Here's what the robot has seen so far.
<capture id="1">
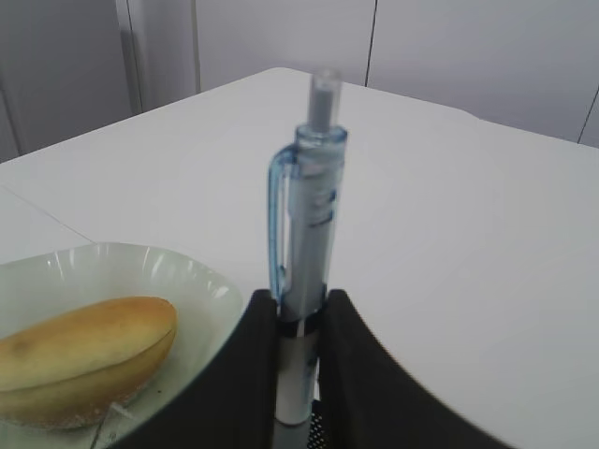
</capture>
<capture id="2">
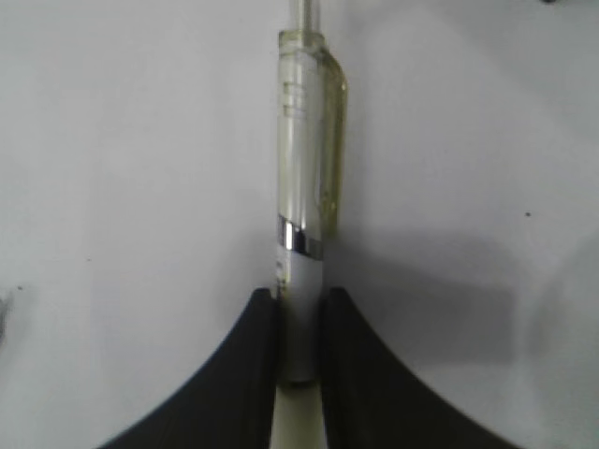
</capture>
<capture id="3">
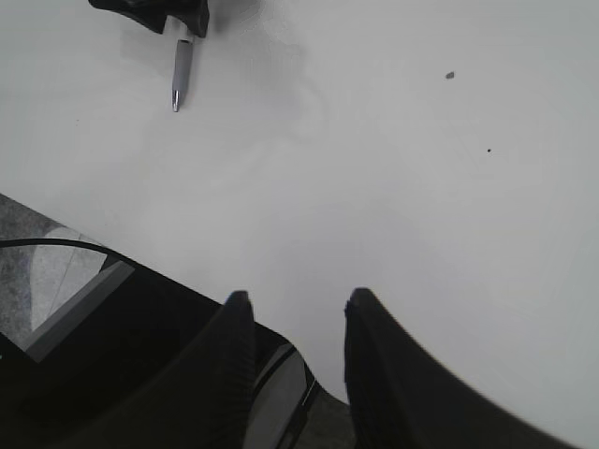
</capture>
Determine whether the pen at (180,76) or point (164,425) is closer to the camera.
Point (164,425).
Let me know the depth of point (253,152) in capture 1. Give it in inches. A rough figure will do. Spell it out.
Twenty-six inches.
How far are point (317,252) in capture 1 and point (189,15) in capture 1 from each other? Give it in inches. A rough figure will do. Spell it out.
Forty-eight inches.
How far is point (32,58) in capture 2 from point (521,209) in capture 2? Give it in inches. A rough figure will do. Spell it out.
Five inches.
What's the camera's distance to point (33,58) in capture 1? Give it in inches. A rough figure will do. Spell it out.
Forty inches.
